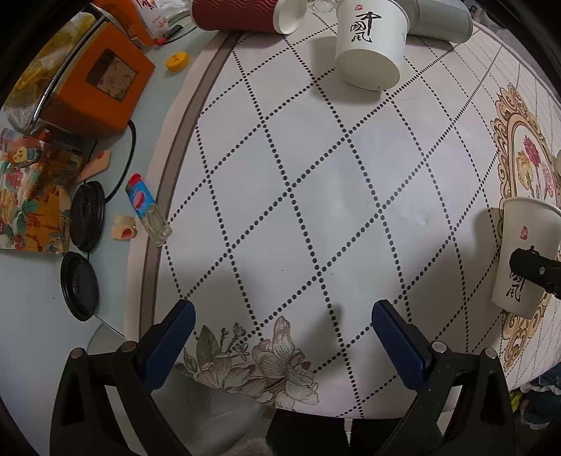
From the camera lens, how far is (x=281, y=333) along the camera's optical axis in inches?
5.97

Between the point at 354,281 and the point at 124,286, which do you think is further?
the point at 124,286

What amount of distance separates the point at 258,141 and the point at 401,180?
0.116 m

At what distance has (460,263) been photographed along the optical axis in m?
0.132

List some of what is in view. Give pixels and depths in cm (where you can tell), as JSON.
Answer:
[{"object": "lighter", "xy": [145, 207], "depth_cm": 16.6}, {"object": "red ribbed cup", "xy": [242, 13]}, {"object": "grey cup", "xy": [441, 19]}]

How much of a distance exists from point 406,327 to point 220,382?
163 mm

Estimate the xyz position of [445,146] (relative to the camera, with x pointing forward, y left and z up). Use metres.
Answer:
(0.136, -0.143, 0.080)

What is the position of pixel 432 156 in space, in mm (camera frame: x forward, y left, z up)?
(138, -125, 68)

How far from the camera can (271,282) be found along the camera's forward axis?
0.154m

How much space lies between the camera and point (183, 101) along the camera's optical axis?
0.174 m

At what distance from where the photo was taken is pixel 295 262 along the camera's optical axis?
152 mm

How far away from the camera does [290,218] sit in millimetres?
154

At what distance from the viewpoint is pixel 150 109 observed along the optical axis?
0.187 m

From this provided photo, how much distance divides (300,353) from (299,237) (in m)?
0.089

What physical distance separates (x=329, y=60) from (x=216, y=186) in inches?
6.45

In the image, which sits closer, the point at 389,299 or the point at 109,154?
the point at 389,299

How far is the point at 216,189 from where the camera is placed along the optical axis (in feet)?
0.537

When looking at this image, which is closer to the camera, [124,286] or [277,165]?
[277,165]
